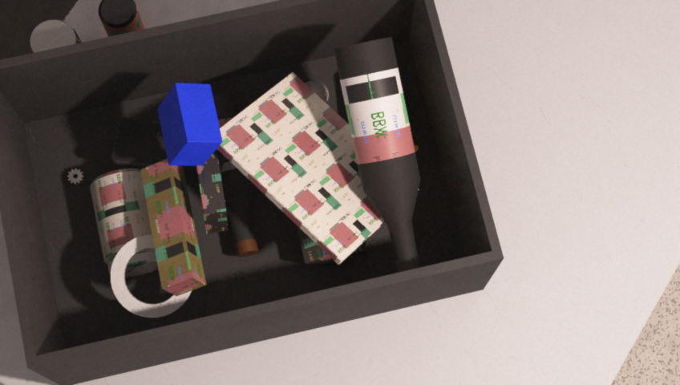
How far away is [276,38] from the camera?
5.815ft

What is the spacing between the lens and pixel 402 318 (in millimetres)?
1798

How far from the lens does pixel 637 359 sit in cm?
266.3

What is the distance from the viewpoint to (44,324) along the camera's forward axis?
5.468 feet

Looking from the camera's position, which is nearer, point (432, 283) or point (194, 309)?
point (432, 283)

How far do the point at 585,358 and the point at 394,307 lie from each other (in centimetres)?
27.7

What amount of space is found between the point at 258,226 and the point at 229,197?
0.235 ft

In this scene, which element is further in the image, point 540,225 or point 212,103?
point 540,225

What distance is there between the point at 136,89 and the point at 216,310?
1.104ft

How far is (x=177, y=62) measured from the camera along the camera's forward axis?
1.773 meters

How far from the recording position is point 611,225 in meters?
1.834

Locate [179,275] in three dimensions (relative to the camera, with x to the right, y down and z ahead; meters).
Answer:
(-0.206, 0.106, 1.641)

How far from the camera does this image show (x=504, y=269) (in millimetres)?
1817

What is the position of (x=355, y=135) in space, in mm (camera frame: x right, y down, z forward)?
(20, -73, 1637)

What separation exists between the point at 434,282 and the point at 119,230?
433mm

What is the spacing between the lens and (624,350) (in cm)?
179.0

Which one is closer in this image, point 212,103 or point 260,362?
point 212,103

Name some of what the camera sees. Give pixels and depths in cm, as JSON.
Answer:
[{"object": "gear", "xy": [77, 180], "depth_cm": 182.5}, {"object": "bottle", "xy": [382, 139], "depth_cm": 161.8}]
